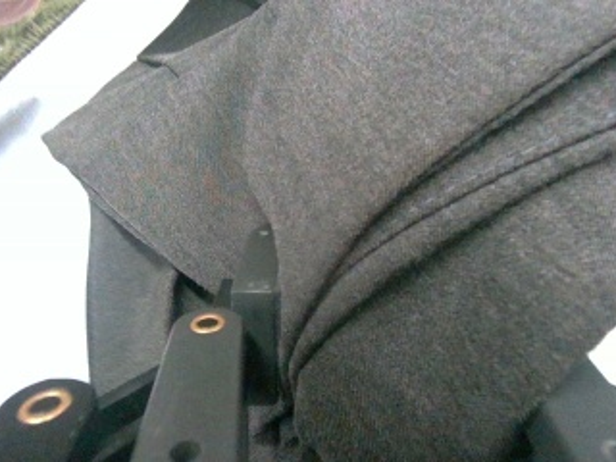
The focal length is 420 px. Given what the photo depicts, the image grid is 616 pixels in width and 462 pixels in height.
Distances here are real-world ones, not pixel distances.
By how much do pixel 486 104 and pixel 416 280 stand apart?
0.094 feet

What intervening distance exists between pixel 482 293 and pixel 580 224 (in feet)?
0.054

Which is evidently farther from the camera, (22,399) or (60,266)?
(60,266)

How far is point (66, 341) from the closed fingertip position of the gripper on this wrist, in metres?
0.136

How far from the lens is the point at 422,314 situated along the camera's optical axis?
66 millimetres

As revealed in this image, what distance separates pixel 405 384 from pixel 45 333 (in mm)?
178

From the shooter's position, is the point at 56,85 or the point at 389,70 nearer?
the point at 389,70

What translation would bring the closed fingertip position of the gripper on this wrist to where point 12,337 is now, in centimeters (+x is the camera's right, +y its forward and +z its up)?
(-14.2, 7.4, -4.2)

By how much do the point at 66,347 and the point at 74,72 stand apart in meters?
0.164

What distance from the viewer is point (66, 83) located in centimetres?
24.4

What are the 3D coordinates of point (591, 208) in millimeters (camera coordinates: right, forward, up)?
(40, 59, 3)

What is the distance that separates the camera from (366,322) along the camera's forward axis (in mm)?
70

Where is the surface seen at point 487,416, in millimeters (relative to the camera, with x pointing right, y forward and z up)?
(26, 60, -27)

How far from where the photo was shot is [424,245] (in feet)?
0.208

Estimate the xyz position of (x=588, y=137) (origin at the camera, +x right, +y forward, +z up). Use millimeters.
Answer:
(40, 59, 13)

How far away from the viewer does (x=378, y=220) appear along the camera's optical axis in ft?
0.229

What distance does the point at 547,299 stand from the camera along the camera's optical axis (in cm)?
5.8

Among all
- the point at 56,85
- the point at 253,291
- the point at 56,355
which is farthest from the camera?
the point at 56,85

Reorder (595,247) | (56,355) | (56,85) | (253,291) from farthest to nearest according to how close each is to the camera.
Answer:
(56,85)
(56,355)
(253,291)
(595,247)

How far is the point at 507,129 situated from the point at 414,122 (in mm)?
14

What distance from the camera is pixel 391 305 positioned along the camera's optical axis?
6.9 centimetres

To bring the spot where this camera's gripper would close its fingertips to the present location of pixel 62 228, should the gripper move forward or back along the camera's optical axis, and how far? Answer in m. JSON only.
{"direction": "forward", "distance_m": 0.090}

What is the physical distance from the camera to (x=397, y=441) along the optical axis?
6.6cm

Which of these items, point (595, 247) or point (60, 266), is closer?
point (595, 247)

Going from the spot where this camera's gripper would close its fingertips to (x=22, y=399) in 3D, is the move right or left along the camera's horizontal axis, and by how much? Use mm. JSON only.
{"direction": "left", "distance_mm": 50}

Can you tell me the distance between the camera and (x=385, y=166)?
6.9 cm

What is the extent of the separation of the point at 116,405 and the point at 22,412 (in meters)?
0.013
